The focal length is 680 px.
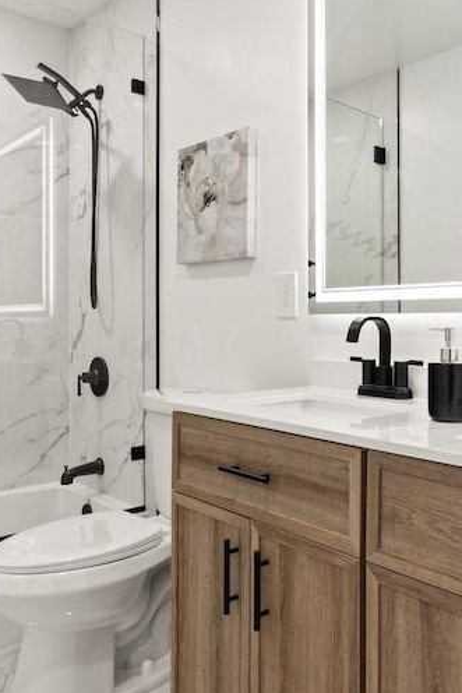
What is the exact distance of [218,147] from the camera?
7.00 ft

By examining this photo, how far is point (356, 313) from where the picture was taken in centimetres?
172

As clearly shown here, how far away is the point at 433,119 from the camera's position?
61.2 inches

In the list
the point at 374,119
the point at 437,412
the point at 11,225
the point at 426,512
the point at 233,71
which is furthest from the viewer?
the point at 11,225

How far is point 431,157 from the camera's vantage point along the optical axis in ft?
5.11

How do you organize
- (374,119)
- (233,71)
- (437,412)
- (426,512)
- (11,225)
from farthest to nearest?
(11,225) → (233,71) → (374,119) → (437,412) → (426,512)

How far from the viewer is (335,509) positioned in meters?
1.15

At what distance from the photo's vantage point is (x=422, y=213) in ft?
5.18

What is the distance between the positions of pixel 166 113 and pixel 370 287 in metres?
1.19

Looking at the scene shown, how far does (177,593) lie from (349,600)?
0.58m

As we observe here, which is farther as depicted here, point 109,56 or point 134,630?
point 109,56

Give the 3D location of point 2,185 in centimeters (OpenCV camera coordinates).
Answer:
(-81, -58, 255)

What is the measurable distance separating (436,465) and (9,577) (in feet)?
4.28

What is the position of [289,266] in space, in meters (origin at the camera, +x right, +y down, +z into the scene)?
(0.17, -0.23, 1.92)

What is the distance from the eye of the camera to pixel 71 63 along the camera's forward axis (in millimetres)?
2916

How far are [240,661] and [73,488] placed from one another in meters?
1.53

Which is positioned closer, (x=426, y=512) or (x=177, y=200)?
(x=426, y=512)

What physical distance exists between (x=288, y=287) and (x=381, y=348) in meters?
0.43

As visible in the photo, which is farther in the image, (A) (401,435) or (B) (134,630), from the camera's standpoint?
(B) (134,630)

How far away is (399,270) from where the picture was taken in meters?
1.62

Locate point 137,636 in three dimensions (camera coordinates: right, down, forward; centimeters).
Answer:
(-28, 89, 216)

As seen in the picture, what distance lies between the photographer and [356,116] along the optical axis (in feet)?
5.65

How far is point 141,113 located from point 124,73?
7.7 inches
